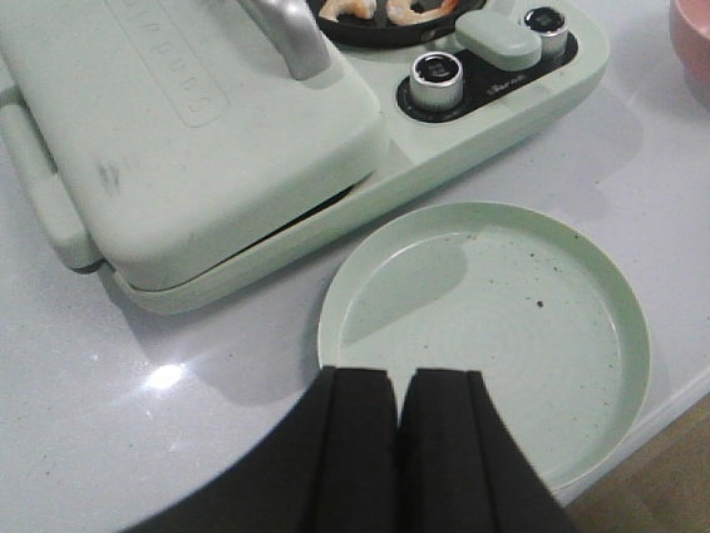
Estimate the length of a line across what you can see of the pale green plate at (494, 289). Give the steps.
Real span ≈ 18.2 cm
Opposite edges: (357, 248), (642, 402)
Apparent span = sqrt((642 - 357)^2 + (402 - 248)^2) = 324 px
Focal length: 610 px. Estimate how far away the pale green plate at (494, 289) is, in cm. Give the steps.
Distance = focal length * real span / apparent span = 610 * 18.2 / 324 = 34.3 cm
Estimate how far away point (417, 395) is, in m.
0.10
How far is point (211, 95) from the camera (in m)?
0.33
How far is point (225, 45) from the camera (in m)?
0.35
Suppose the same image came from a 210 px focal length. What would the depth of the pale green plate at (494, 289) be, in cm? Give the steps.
Distance = focal length * real span / apparent span = 210 * 18.2 / 324 = 11.8 cm
